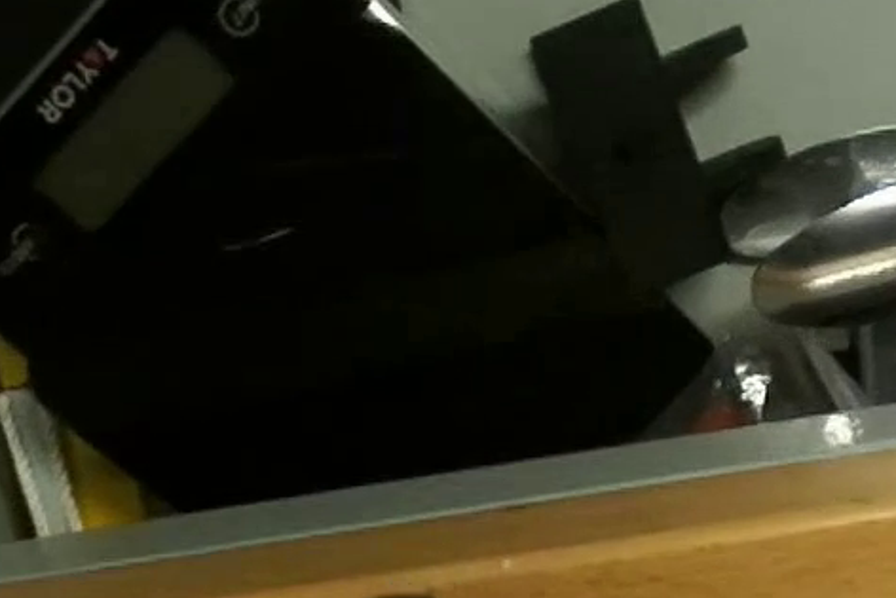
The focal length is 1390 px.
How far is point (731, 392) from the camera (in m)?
0.395
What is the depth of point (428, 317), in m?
0.395
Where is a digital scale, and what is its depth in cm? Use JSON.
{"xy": [312, 299], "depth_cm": 39.3}
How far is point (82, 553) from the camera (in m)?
0.357
